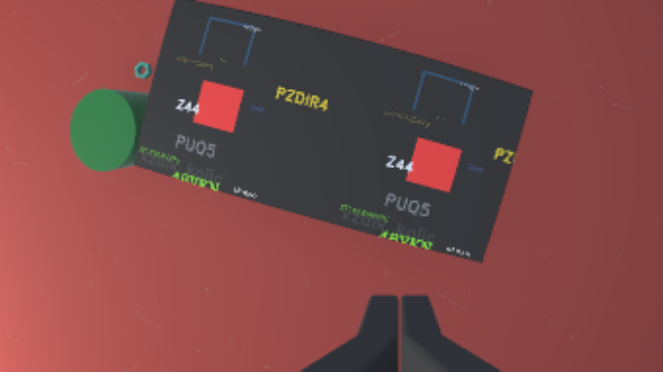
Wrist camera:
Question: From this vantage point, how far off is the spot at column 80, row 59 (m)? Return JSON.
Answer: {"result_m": 0.290}

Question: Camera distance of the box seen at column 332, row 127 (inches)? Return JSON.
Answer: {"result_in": 8.6}

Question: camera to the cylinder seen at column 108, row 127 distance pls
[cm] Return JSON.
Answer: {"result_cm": 24.3}

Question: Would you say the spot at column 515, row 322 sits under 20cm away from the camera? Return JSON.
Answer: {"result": false}

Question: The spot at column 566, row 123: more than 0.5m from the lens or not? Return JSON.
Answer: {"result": false}

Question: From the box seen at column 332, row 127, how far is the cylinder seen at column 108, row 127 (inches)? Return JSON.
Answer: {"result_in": 5.0}

